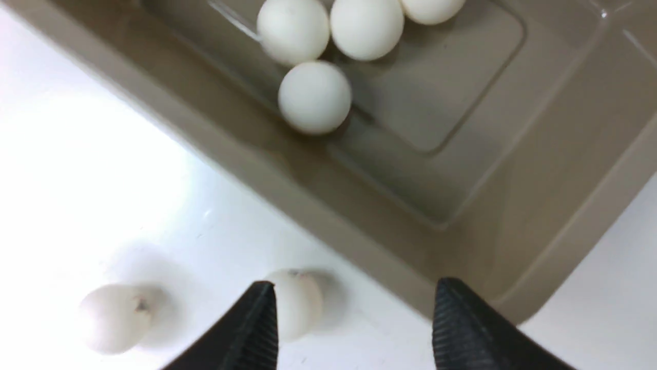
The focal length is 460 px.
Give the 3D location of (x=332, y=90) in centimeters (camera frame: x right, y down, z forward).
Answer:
(-0.3, -5.3, 23.9)

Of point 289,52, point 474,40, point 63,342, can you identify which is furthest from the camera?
point 63,342

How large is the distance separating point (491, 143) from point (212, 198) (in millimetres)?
172

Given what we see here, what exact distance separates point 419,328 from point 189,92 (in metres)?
0.186

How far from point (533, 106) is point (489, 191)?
5.9 centimetres

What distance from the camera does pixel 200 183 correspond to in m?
0.288

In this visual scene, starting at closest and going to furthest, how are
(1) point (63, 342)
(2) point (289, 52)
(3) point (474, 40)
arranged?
(2) point (289, 52) → (3) point (474, 40) → (1) point (63, 342)

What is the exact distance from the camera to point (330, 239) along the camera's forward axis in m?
0.191

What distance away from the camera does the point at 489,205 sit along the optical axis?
0.834 ft

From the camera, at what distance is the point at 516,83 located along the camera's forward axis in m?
0.276

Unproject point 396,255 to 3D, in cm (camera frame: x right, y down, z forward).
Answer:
(2.4, 2.5, 19.2)

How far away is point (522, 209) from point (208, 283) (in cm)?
18.8

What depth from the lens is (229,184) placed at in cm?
28.7

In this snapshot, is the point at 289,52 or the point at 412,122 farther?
the point at 412,122

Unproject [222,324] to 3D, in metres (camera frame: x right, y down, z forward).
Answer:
(-0.023, 0.026, 0.093)

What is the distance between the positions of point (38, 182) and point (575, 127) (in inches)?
12.31

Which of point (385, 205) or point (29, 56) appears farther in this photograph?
point (29, 56)

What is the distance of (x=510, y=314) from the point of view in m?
0.186

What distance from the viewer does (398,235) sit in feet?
0.745

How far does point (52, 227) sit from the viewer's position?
11.65 inches

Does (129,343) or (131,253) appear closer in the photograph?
(129,343)

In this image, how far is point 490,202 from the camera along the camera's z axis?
25.6 centimetres

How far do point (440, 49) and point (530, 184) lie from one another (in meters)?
0.100
